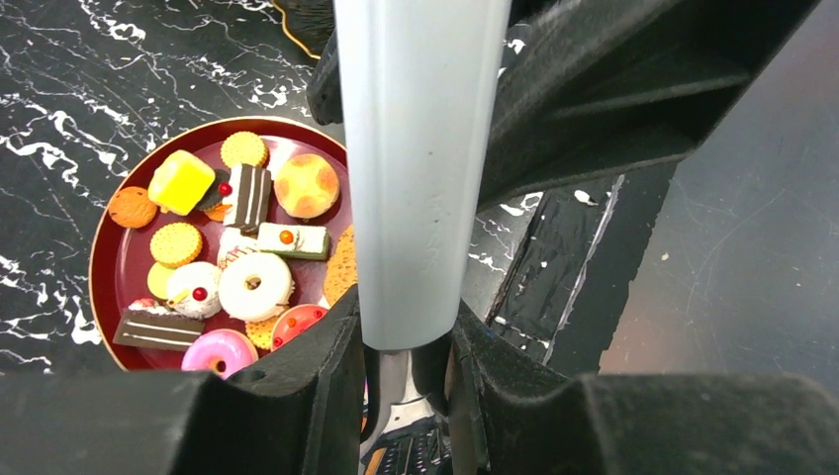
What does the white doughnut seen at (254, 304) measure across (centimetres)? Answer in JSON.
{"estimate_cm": 6.9}
